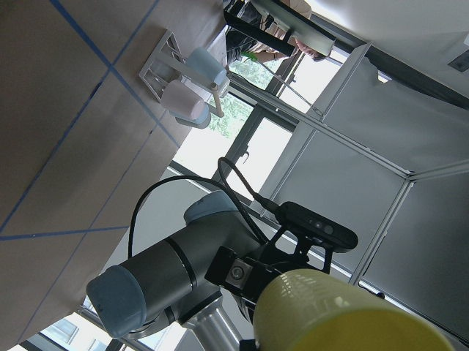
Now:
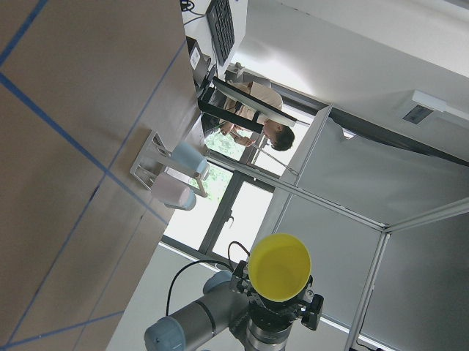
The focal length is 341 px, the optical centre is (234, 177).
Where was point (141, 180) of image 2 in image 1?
[152, 87]
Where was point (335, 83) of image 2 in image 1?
[380, 16]
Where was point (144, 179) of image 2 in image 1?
[155, 87]
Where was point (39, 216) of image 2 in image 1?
[28, 103]
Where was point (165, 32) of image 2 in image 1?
out of view
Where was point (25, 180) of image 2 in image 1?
[6, 52]
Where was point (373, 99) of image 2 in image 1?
[418, 39]
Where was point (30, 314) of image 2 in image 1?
[23, 212]
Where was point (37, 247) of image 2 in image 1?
[27, 139]
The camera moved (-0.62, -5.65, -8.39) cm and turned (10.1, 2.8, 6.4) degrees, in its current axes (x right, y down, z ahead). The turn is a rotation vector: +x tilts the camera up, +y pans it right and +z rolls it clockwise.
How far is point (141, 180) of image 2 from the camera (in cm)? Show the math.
Match in image 1: (152, 87)
Lens distortion: small
Without the rotation = (152, 87) rotated by (-10.1, -2.8, -6.4) degrees = (131, 159)
Parallax in y = 159 − 180 = -21 px
Pixels from centre = 159 − 177 = -18 px
Depth = (focal length × move down − pixels from centre × move ahead) ÷ parallax = (341 × (-5.65) − (-18) × (-8.39)) ÷ (-21) = (-1926.65 − 151.02) ÷ (-21) = -2077.67 ÷ (-21) = 98.9 cm
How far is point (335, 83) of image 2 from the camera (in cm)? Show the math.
Match in image 1: (380, 16)
Lens distortion: small
Without the rotation = (380, 16) rotated by (-10.1, -2.8, -6.4) degrees = (338, 74)
Parallax in y = 74 − 83 = -9 px, too small to triangulate
Depth ≈ 286.1 cm
